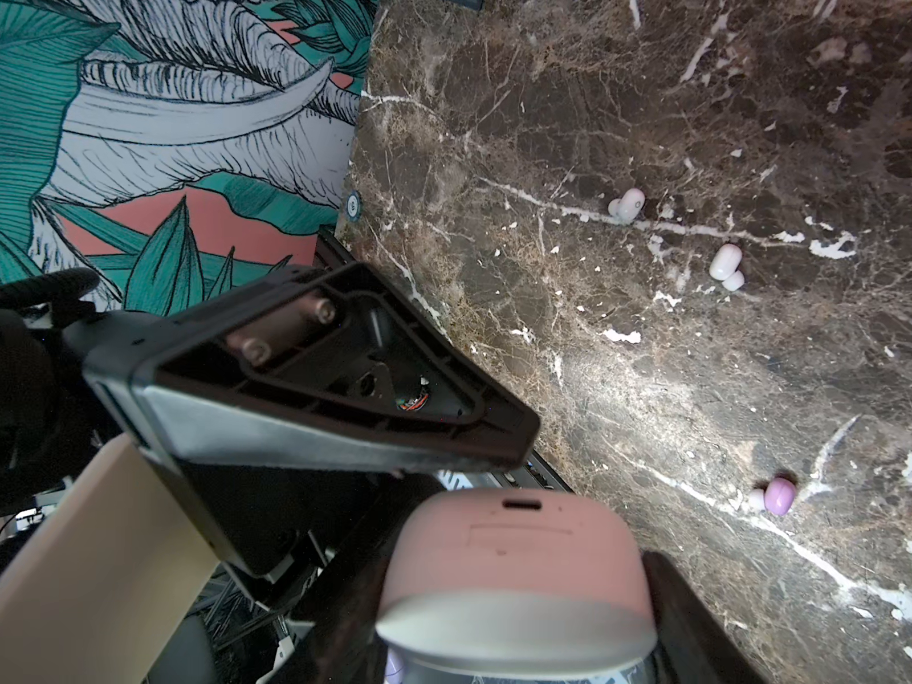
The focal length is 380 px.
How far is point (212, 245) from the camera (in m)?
0.54
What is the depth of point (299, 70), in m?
0.50
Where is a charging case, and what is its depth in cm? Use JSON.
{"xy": [517, 585], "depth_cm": 7.1}
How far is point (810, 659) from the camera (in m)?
0.25
